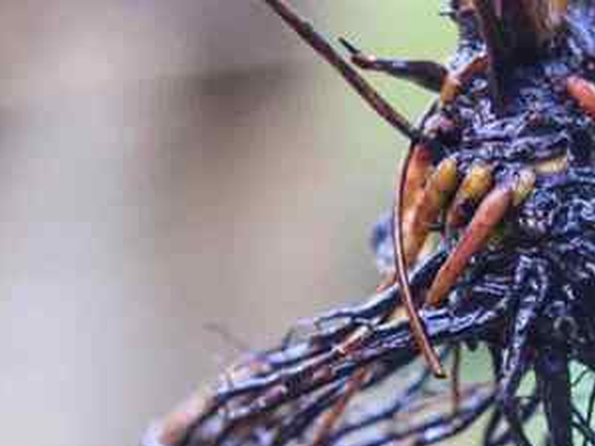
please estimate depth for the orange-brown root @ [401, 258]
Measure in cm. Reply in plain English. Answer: 22.4 centimeters from the camera.
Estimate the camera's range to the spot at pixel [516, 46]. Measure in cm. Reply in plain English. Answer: It's roughly 22.7 centimeters from the lens.
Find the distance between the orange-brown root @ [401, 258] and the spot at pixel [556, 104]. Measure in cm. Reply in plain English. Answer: Roughly 2.3 centimeters.
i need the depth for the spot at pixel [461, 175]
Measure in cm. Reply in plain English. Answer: 22.7 centimeters, roughly.
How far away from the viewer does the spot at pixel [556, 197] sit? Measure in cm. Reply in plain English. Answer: About 22.4 centimeters.
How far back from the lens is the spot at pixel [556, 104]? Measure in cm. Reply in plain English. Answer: Somewhere near 22.8 centimeters.
